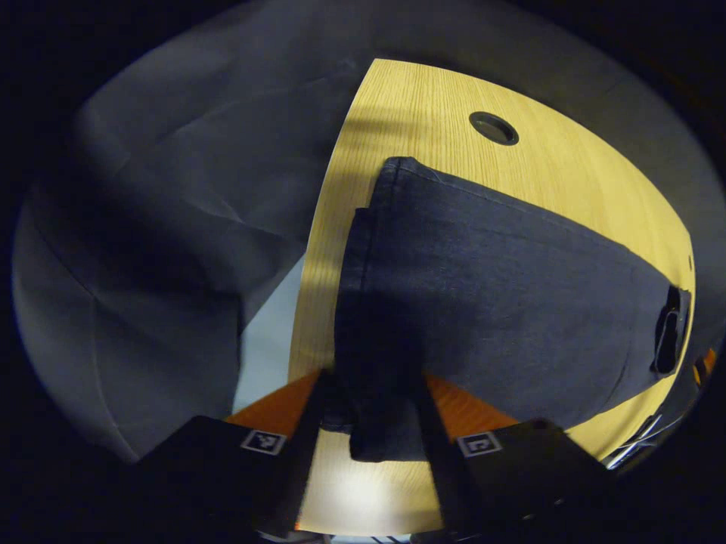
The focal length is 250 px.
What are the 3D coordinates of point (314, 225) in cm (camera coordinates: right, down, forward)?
(-3.6, -3.9, 17.5)

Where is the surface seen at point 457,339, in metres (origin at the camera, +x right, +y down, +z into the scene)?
(0.064, 0.053, 0.151)

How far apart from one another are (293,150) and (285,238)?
1.311ft

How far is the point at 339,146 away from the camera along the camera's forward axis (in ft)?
0.62

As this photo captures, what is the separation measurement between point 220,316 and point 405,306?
28.20 inches

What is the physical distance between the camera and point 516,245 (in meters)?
0.17

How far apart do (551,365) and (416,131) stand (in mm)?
271

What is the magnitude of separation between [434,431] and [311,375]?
85 millimetres

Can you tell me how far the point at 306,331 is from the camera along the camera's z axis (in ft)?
0.53

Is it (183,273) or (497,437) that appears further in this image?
(183,273)

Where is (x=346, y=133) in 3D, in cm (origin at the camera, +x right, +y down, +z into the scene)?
(-1.6, -14.7, 19.1)

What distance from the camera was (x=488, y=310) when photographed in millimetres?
155

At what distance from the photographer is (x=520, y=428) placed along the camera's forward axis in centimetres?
5.7

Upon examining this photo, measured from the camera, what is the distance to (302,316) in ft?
0.53

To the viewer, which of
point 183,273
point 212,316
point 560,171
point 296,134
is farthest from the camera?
point 212,316

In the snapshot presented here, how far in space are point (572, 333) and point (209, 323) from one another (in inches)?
31.06

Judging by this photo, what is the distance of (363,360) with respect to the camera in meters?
0.15

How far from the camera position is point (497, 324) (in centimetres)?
15.3

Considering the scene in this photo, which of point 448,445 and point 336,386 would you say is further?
point 336,386

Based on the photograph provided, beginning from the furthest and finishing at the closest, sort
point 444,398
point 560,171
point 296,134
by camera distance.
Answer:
1. point 296,134
2. point 560,171
3. point 444,398

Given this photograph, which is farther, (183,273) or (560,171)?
(183,273)

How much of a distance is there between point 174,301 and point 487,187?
0.61 metres

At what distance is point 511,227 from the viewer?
0.17m
